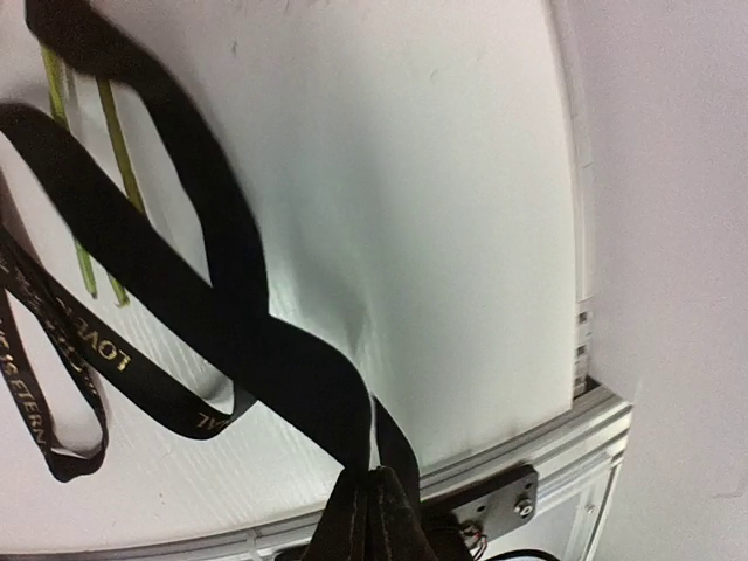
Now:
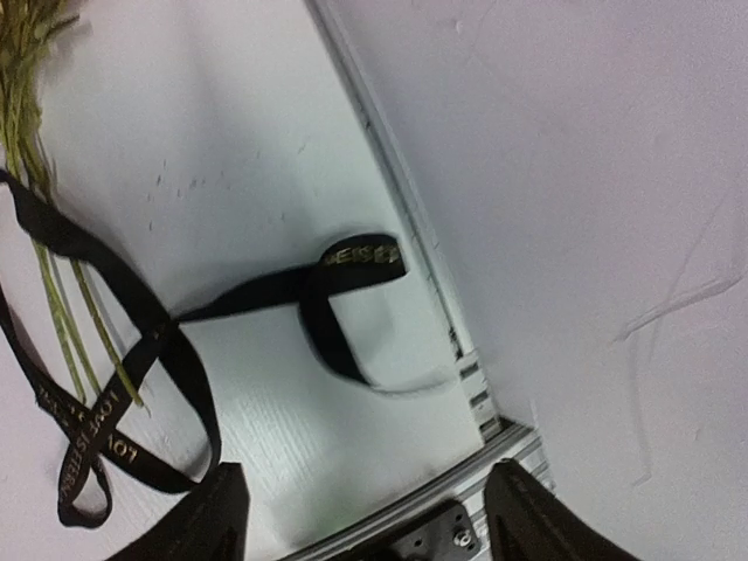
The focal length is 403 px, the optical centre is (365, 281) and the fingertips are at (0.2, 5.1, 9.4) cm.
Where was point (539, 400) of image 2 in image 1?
[648, 373]
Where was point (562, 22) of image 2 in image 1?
out of view
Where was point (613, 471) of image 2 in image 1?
[701, 470]
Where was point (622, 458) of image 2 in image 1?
[716, 466]
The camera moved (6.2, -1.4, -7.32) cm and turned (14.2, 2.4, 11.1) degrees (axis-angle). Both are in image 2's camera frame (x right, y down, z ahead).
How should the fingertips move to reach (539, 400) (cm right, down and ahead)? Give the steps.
In image 1: (648, 373)
Lens distortion: too large to triangulate
Depth ~ 28.5 cm
Right of the camera ~ 13.5 cm
Down from the camera ~ 9.3 cm
Offset = (right, down, depth) - fingertips = (13.5, 9.3, 28.5) - (0.2, 5.1, 9.4) = (13.3, 4.2, 19.1) cm
If I closed now, would that point be between the fingertips? no
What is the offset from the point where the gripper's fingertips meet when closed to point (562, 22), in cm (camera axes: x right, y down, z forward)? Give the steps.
In image 1: out of view, so can't triangulate
Depth ~ 14.3 cm
Right of the camera ~ 9.0 cm
Down from the camera ~ -11.8 cm
Offset = (right, down, depth) - fingertips = (9.0, -11.8, 14.3) - (0.2, 5.1, 9.4) = (8.8, -16.9, 4.9) cm
If I closed now, would that point be between the fingertips? no
